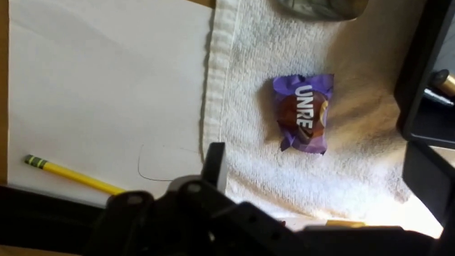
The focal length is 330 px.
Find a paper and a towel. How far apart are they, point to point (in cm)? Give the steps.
Paper: pixel (111, 68), depth ~ 24.4 cm
Towel: pixel (257, 49), depth ~ 23.6 cm
Difference across the image ~ 10.8 cm
Depth difference = 24.4 - 23.6 = 0.8 cm
Distance = sqrt(difference across the image**2 + depth difference**2) = sqrt(10.8**2 + 0.8**2) = 10.8 cm
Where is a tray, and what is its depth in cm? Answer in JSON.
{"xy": [434, 27], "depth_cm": 19.0}
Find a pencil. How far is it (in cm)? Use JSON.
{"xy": [75, 176], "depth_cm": 27.9}
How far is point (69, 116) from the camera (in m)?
0.260
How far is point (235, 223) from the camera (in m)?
0.089
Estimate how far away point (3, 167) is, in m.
0.279
